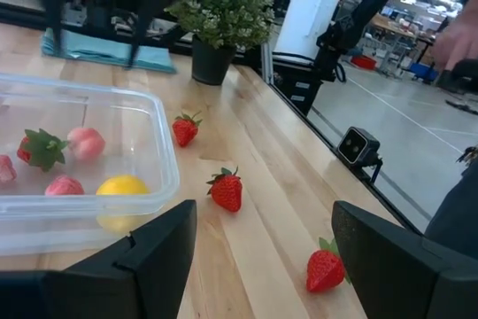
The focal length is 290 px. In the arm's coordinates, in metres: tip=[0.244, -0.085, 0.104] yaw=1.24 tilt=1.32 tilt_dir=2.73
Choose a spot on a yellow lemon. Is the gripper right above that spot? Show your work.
Yellow lemon: at (122, 185)
Where the gripper would land: below the picture
Gap right in the picture: about -0.080 m
Gap up in the picture: about 0.095 m
Picture right, in the arm's axes = (cos(yaw), sin(yaw)) = (cos(1.24), sin(1.24)) = (0.325, 0.946)
Picture up, in the arm's axes = (-sin(yaw), cos(yaw)) = (-0.946, 0.325)
Move = gap right * picture right + gap up * picture up = -0.080 * (0.325, 0.946) + 0.095 * (-0.946, 0.325) = (-0.116, -0.045) m
Target = tip + move = (0.244, -0.085) + (-0.116, -0.045) = (0.128, -0.130) m
Length of the move = sqrt((-0.116)^2 + (-0.045)^2) = 0.124 m
Lined up (within 0.02 m)? 0.124 >= 0.02, so no
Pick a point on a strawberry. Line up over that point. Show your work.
Strawberry: at (41, 147)
Where the gripper would land: below the picture
Gap right in the picture: about -0.170 m
Gap up in the picture: about 0.145 m
Picture right, in the arm's axes = (cos(yaw), sin(yaw)) = (cos(1.24), sin(1.24)) = (0.325, 0.946)
Picture up, in the arm's axes = (-sin(yaw), cos(yaw)) = (-0.946, 0.325)
Move = gap right * picture right + gap up * picture up = -0.170 * (0.325, 0.946) + 0.145 * (-0.946, 0.325) = (-0.192, -0.114) m
Target = tip + move = (0.244, -0.085) + (-0.192, -0.114) = (0.052, -0.199) m
Length of the move = sqrt((-0.192)^2 + (-0.114)^2) = 0.223 m
Lined up before the move (within 0.02 m)? 0.223 >= 0.02, so no
